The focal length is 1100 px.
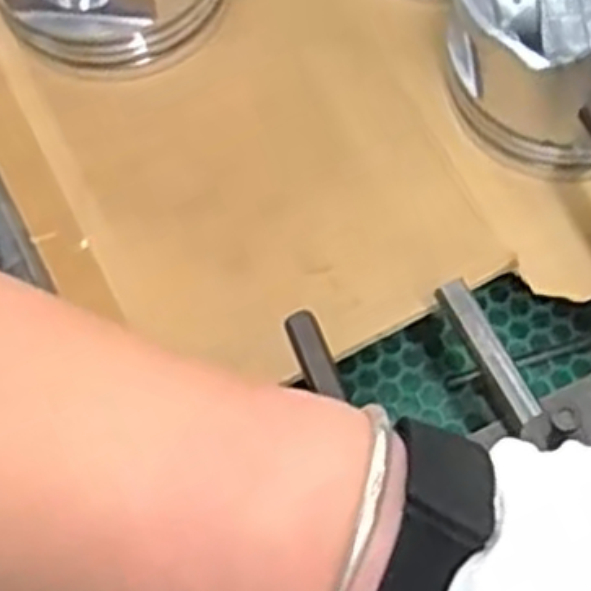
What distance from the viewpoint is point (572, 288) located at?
1.462ft

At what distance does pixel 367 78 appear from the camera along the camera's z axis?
0.49 m

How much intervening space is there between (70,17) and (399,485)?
304mm

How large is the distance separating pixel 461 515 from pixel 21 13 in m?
0.33

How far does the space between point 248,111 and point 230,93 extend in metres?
0.01

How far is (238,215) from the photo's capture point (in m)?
0.47

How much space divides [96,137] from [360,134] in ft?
0.40

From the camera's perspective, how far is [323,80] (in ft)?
1.61

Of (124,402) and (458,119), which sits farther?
(458,119)

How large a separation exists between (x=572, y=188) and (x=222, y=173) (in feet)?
0.49

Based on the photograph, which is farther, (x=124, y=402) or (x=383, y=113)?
(x=383, y=113)

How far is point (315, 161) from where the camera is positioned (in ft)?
1.55

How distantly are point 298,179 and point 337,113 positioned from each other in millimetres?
37

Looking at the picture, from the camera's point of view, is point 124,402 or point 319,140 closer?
point 124,402

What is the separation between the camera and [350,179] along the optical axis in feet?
1.53

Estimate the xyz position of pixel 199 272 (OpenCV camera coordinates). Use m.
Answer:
(-0.038, -0.009, 0.461)

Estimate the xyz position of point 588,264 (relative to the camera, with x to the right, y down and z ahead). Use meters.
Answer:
(0.122, -0.013, 0.448)

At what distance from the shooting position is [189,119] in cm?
50.0

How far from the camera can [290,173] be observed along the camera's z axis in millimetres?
471

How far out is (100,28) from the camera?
477 millimetres

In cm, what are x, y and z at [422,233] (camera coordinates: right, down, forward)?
(5.3, -2.6, 45.5)
